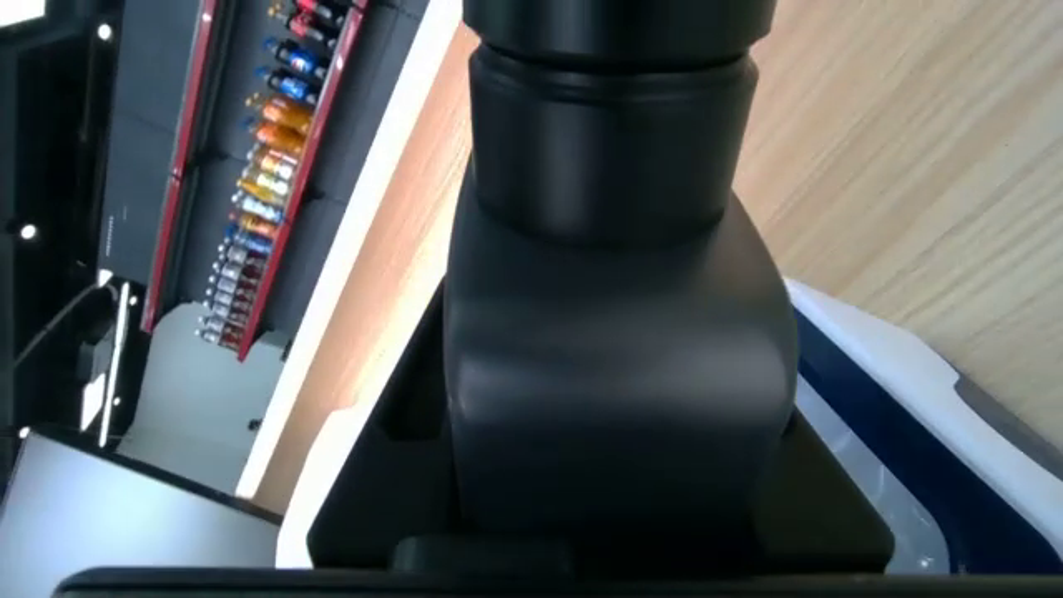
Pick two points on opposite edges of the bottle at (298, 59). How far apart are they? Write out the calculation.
True size: about 22.7 cm
Opposite edges: (266, 38), (324, 76)
Size in pixels = sqrt((324 - 266)^2 + (76 - 38)^2) = 69 px
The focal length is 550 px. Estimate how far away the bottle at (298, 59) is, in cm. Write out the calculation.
Distance = focal length * true size / size in pixels = 550 * 22.7 / 69 = 180.9 cm
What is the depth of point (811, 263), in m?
0.242
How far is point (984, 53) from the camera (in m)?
0.203
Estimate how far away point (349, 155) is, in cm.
197.7
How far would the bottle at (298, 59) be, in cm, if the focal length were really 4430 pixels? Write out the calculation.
Distance = focal length * true size / size in pixels = 4430 * 22.7 / 69 = 1457.4 cm
